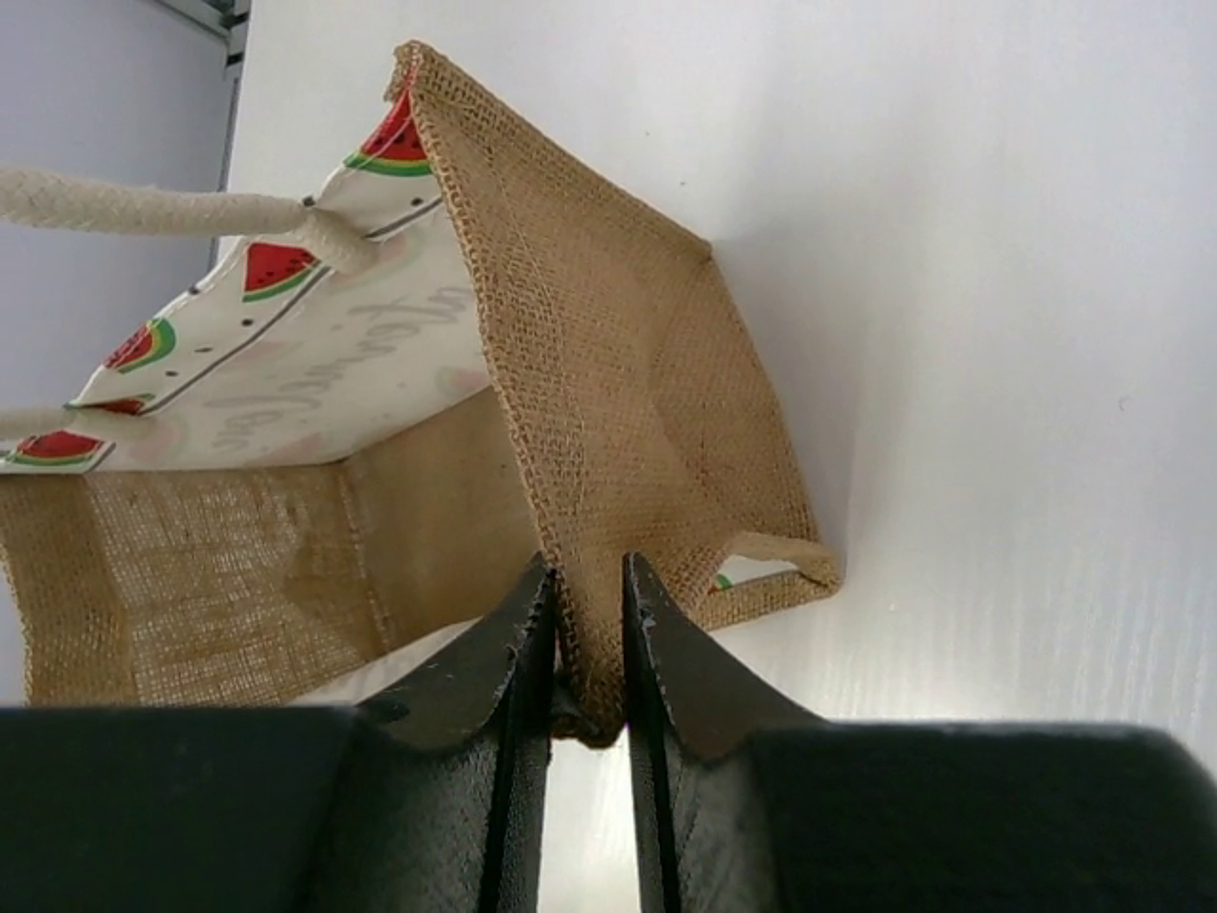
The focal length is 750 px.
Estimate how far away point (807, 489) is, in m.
0.255
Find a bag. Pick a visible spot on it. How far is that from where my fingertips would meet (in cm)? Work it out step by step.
Where the fingertips would meet: pixel (589, 564), depth ≈ 14.9 cm
Bag: pixel (539, 318), depth ≈ 14.8 cm
Forward = object depth − fingertip depth = 14.8 − 14.9 = -0.1 cm
Right of the fingertips ≈ -1.0 cm
Down from the fingertips ≈ -4.9 cm
Distance = √(forward² + right² + down²) = √((-0.1)² + (-1.0)² + (-4.9)²) = 5.0 cm
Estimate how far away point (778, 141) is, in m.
0.272
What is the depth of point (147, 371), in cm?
22.6
